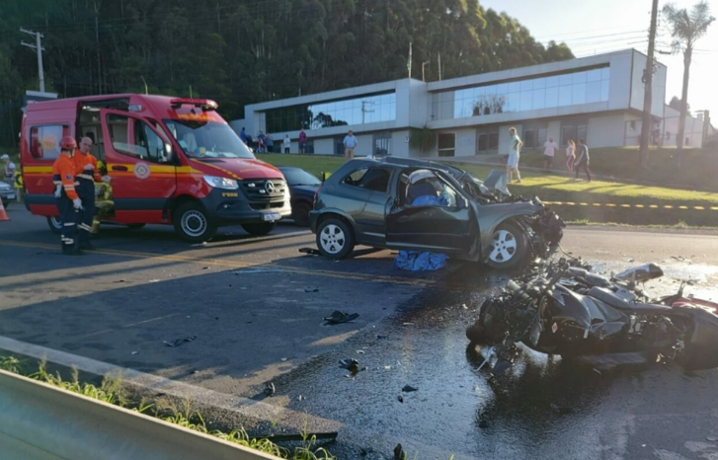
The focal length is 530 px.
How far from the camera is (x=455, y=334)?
5.06 metres

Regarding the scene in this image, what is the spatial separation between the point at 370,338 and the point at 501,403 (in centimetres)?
161

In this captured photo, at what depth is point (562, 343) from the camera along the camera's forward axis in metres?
4.12

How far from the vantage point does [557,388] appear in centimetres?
381

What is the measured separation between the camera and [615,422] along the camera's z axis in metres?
3.31

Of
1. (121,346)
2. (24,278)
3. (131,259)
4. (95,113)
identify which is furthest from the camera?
(95,113)

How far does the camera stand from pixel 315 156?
1272 inches

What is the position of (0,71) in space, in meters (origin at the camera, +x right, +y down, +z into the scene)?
(-39.39, -17.42, 58.31)

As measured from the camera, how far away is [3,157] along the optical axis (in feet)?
76.3

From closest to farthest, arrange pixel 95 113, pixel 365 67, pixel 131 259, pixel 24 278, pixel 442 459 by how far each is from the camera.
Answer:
pixel 442 459, pixel 24 278, pixel 131 259, pixel 95 113, pixel 365 67

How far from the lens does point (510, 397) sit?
3695 millimetres

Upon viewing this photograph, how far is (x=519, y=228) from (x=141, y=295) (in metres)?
5.16

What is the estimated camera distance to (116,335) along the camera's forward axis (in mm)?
5043

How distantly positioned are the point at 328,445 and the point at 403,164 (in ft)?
19.5

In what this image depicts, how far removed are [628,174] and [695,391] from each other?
25.0 metres

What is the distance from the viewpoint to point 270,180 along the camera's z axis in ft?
34.4

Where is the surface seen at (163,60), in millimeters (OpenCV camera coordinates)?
(-26116, -22620, 70875)

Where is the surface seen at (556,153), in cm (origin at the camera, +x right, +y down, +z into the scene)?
(1196, -463, 3212)

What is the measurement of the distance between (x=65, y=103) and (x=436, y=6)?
75993 mm

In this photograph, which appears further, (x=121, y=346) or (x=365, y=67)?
(x=365, y=67)

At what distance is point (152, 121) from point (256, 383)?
7645mm

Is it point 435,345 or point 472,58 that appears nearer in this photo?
point 435,345

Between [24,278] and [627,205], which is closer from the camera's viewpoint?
[24,278]
